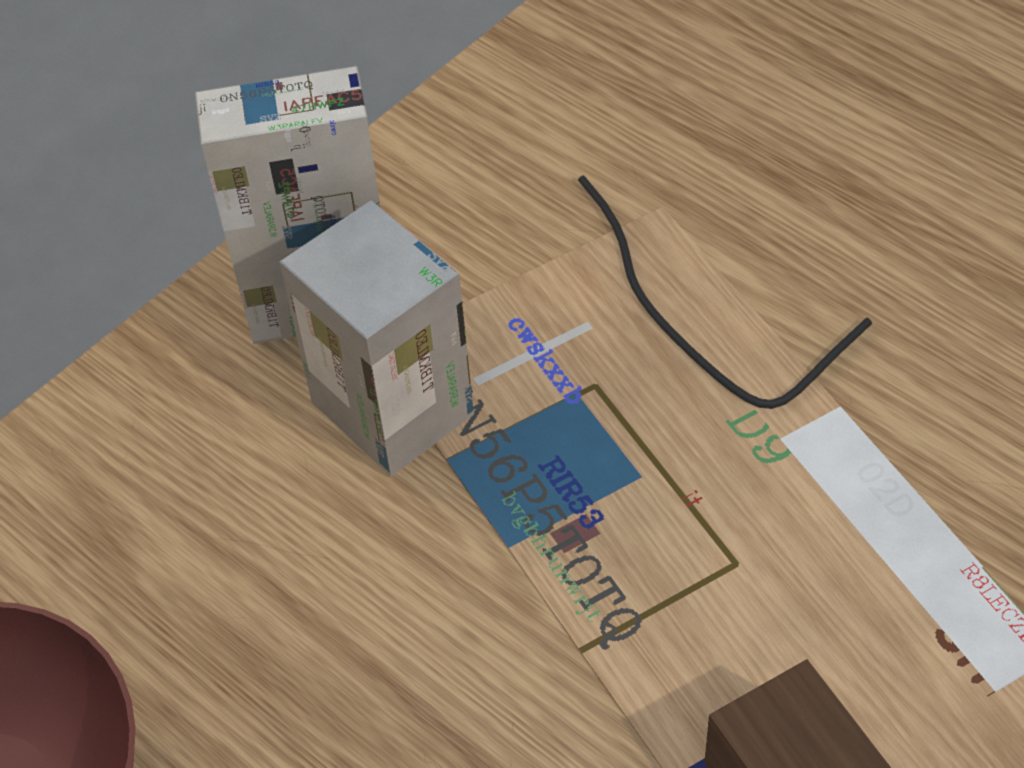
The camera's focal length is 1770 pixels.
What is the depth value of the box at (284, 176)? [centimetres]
96.0 cm
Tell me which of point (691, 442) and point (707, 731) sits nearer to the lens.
point (707, 731)
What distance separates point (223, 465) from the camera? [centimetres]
101.5 cm
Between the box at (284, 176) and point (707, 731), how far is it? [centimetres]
37.0 cm
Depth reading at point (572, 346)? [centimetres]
105.3 cm
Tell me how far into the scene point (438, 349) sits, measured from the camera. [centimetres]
95.5 cm
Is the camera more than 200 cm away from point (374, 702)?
no
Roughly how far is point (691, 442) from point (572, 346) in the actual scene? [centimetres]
9.7 cm
